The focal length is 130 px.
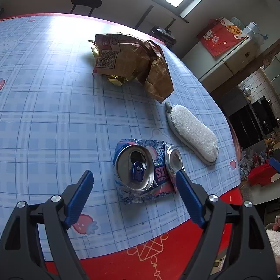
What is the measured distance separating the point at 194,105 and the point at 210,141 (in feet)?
0.398

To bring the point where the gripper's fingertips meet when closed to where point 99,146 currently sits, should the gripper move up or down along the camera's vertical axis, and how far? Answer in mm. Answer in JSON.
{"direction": "up", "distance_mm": 26}

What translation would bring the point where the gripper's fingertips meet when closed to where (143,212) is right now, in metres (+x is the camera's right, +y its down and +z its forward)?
(0.010, 0.059, 0.020)

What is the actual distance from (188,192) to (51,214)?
8.8 centimetres

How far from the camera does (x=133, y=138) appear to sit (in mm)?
187

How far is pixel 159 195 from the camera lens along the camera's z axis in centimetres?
16.7

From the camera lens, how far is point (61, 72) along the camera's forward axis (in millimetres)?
167

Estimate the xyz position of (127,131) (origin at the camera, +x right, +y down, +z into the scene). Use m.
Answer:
(-0.018, -0.012, 0.189)

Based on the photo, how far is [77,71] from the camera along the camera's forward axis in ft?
0.607

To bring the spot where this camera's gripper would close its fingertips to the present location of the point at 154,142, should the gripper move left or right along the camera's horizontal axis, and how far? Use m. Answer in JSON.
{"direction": "right", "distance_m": 0.027}

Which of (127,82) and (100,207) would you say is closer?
(100,207)

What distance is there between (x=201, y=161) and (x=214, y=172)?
55 millimetres

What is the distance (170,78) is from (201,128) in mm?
127

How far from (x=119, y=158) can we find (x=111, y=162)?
0.110ft

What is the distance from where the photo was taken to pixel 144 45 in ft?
0.633

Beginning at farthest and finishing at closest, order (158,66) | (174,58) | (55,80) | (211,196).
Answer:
(174,58) > (158,66) > (55,80) > (211,196)

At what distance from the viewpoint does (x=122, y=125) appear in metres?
0.189

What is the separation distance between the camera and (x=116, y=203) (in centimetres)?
14.0

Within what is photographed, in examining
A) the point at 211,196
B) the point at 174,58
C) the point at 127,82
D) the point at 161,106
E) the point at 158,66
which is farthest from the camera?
the point at 174,58

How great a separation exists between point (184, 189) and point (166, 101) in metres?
0.203

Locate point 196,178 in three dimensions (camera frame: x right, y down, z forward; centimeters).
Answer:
(10.8, 7.2, 22.8)

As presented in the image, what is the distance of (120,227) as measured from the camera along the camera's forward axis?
12.9 cm

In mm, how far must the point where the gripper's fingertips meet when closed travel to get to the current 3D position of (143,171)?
15

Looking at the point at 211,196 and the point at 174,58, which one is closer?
the point at 211,196

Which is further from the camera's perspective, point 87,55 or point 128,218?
point 87,55

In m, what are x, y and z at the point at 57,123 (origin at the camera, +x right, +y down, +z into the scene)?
(-0.100, -0.019, 0.139)

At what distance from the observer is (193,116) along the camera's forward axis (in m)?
0.273
